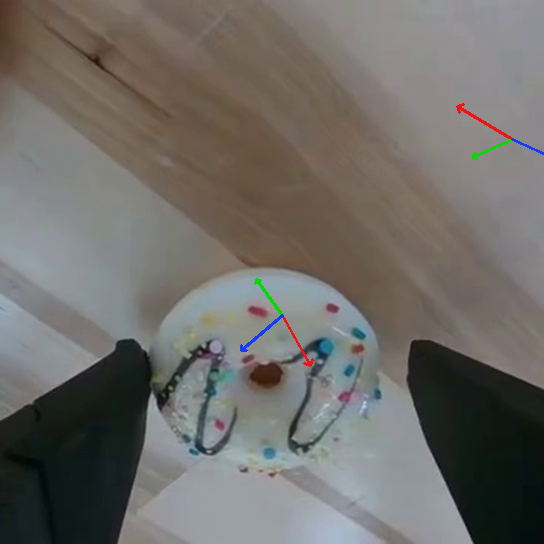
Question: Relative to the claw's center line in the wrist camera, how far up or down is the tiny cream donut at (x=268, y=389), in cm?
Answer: Down by 0.4 cm

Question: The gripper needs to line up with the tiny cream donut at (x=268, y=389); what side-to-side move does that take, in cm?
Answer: Left by 0.4 cm

